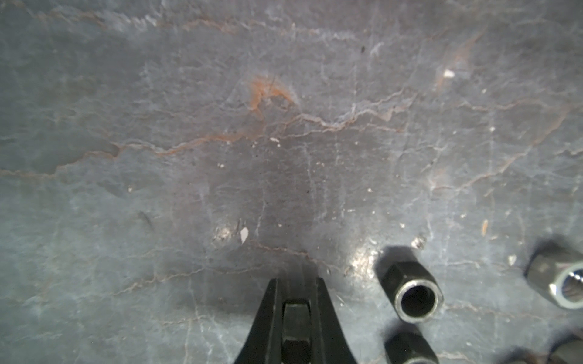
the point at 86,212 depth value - 3.6 inches
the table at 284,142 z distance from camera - 3.4 inches
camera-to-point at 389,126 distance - 3.4 inches
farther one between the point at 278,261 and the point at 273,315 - the point at 278,261
